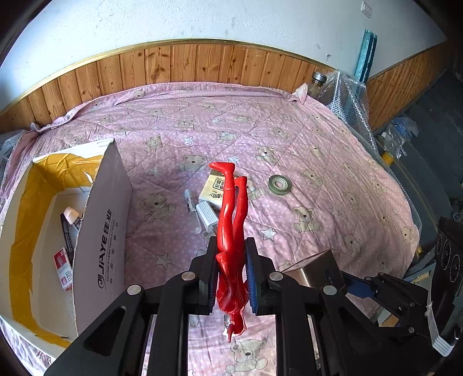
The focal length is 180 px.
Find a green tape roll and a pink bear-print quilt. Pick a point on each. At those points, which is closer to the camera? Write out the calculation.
Green tape roll: pixel (279, 183), depth ≈ 37.3 cm
Pink bear-print quilt: pixel (318, 162), depth ≈ 44.4 cm
Compare the depths: 37.3 < 44.4
Closer to the camera: green tape roll
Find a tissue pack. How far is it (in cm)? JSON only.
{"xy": [215, 189], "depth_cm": 30.9}
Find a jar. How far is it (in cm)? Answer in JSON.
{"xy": [318, 82], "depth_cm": 60.1}
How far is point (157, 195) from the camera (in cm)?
31.4
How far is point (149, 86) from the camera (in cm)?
50.3
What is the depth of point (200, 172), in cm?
36.0
